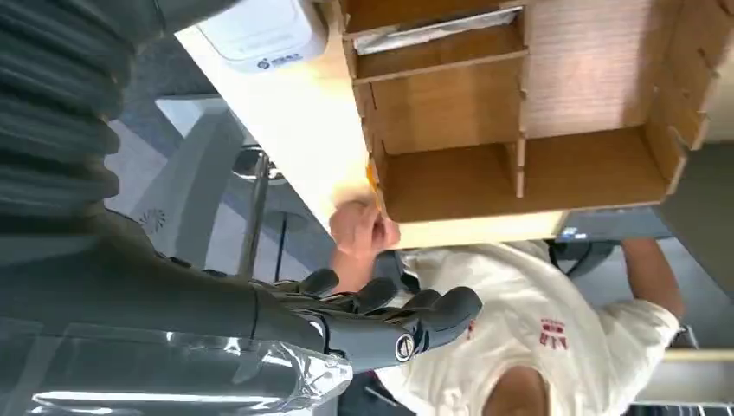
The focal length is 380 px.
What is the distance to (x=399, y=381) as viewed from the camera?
2.573ft

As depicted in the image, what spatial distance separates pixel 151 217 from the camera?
4.009ft

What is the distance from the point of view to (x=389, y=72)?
214mm

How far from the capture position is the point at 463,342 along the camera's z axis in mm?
788

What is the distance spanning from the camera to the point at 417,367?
78.5 centimetres

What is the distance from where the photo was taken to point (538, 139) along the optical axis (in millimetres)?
279

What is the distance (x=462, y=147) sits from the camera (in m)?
0.29
